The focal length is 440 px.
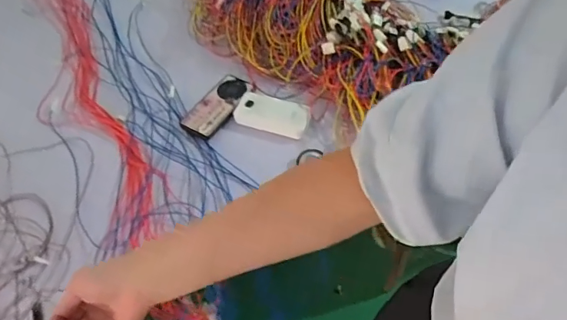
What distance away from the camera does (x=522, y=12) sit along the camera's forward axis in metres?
0.22

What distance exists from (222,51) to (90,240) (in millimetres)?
469

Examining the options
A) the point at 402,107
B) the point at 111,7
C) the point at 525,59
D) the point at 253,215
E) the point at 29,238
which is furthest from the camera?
the point at 111,7

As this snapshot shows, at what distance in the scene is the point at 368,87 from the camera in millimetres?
800

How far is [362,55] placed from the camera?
0.83 meters

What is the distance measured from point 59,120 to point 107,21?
0.961ft

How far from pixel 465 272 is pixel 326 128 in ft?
1.94

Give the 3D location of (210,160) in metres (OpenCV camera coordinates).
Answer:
(-0.133, 0.001, 0.812)

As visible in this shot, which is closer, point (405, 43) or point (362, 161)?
point (362, 161)

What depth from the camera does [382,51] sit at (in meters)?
0.82

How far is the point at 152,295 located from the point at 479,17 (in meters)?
0.82

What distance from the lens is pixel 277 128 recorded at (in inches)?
32.98

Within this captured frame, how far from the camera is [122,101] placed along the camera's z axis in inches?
35.67

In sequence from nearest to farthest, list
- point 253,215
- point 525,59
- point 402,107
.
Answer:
point 525,59, point 402,107, point 253,215

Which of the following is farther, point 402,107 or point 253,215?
point 253,215

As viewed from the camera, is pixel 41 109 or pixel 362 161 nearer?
pixel 362 161

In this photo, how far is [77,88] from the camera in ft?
3.05

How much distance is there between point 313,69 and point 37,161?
1.823 ft

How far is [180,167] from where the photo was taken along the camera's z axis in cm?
80.0

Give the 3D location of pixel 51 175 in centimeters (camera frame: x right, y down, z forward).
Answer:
(-42.9, 2.9, 82.0)

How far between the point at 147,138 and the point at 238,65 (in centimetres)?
24.7

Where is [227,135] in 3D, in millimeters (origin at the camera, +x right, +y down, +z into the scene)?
(-107, -48, 847)

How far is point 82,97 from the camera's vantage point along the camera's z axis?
914 millimetres
